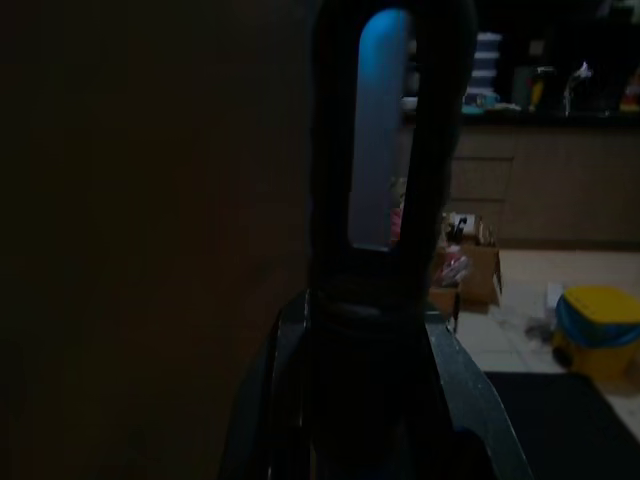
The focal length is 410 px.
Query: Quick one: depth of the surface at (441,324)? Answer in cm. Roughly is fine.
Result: about 9 centimetres
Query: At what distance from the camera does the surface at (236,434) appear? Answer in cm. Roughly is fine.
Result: about 7 centimetres
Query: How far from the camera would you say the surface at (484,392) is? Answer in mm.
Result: about 71 millimetres
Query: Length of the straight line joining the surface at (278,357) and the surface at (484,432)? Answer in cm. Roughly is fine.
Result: about 4 centimetres
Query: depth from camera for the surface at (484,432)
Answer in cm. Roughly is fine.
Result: about 6 centimetres
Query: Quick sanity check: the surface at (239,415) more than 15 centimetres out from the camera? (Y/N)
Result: N
